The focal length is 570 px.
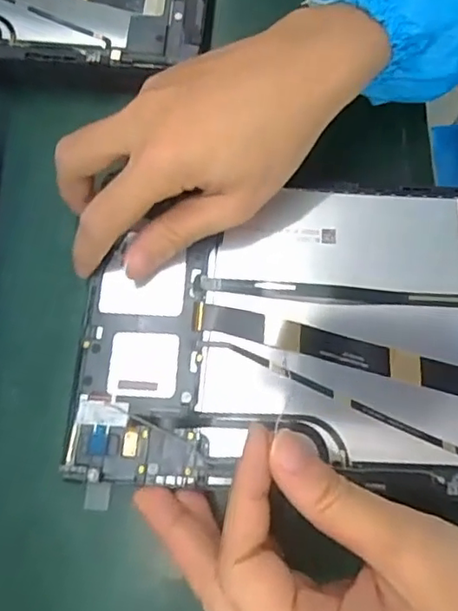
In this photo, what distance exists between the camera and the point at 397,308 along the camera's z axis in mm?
296

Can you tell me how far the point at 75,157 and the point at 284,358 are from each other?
0.141 m

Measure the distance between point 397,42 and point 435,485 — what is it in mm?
207

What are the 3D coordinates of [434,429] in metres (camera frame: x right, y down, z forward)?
(0.098, 0.055, 0.289)

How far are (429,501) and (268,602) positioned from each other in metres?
0.099

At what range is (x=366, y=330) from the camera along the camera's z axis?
295 mm

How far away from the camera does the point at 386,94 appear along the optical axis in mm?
299

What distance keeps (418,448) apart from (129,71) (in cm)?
25.2

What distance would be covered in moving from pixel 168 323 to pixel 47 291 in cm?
7.5

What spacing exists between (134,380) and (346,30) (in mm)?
198

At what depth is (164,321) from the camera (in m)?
0.297

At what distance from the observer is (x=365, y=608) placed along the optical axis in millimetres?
219

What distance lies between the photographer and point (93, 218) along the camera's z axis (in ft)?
0.858

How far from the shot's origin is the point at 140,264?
281 millimetres

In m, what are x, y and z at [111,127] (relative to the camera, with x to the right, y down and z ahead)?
(-0.055, -0.085, 0.258)

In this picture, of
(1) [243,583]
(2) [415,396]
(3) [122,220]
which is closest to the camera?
(1) [243,583]

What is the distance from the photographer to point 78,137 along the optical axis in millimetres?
268

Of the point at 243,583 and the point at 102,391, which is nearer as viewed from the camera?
the point at 243,583

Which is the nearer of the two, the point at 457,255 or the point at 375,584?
the point at 375,584

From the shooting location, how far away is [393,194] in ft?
1.003

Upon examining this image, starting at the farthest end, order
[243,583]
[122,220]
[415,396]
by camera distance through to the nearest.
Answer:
[415,396], [122,220], [243,583]

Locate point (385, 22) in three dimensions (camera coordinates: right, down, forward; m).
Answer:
(0.076, -0.136, 0.248)

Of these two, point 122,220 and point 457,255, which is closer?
point 122,220
